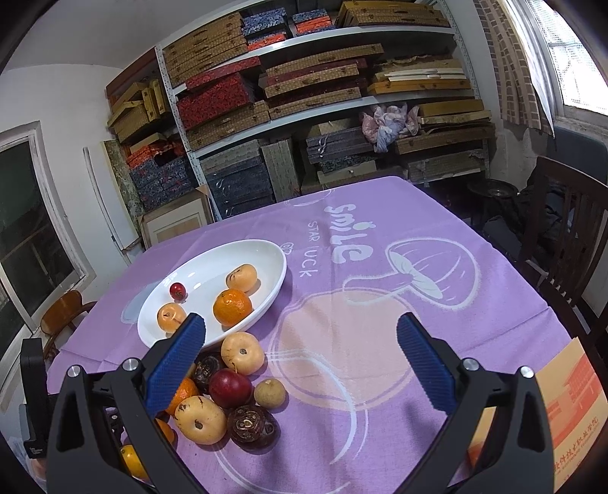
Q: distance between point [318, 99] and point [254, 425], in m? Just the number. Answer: 1.366
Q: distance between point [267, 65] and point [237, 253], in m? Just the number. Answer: 1.363
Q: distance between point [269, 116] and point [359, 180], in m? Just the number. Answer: 0.637
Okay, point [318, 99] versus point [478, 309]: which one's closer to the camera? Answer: point [478, 309]
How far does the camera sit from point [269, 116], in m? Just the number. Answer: 1.152
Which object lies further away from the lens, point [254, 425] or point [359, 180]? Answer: point [359, 180]
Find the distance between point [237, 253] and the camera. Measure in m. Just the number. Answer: 0.422
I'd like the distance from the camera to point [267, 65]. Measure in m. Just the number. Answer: 1.118
